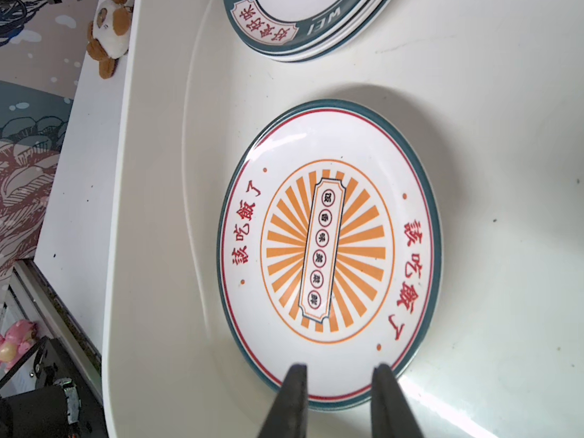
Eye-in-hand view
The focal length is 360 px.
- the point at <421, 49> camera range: 0.206 meters.
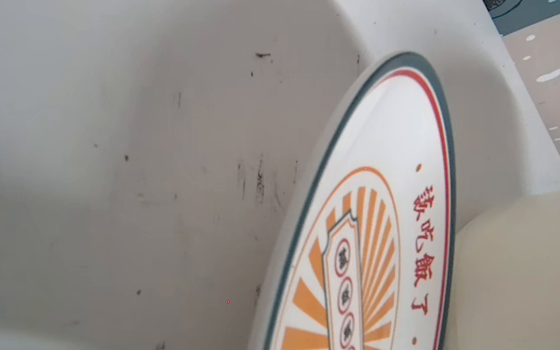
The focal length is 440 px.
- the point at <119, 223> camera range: 0.098 meters.
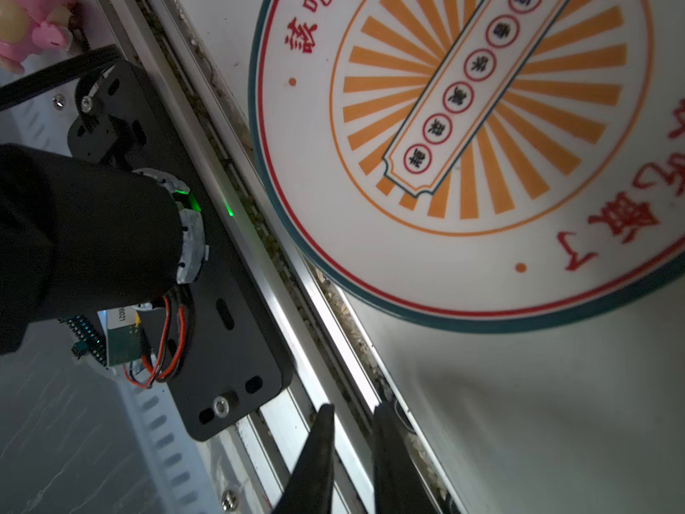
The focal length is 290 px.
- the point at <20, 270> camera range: 0.087 meters.
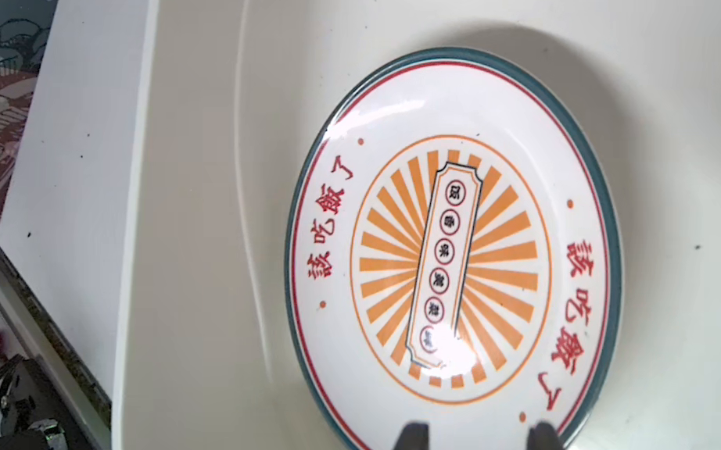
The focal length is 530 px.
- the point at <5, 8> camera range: 0.629 meters.
